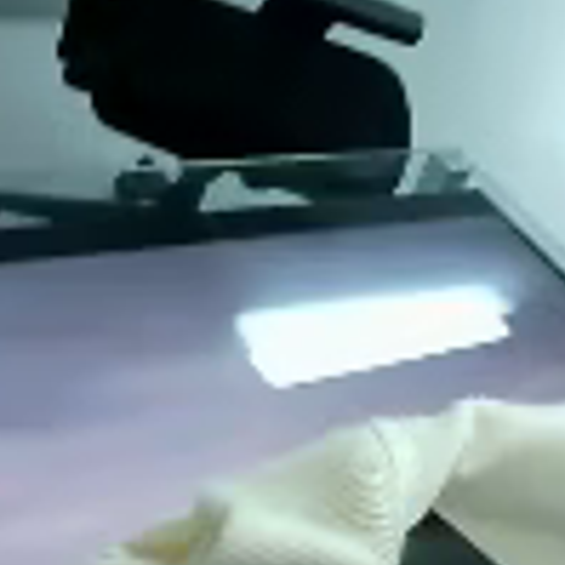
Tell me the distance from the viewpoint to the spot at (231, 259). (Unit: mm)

1251

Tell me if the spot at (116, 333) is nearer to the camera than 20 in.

no

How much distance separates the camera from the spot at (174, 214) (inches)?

50.5

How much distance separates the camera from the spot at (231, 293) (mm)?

1209

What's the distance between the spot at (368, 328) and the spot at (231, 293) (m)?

0.128

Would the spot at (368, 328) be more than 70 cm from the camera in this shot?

yes

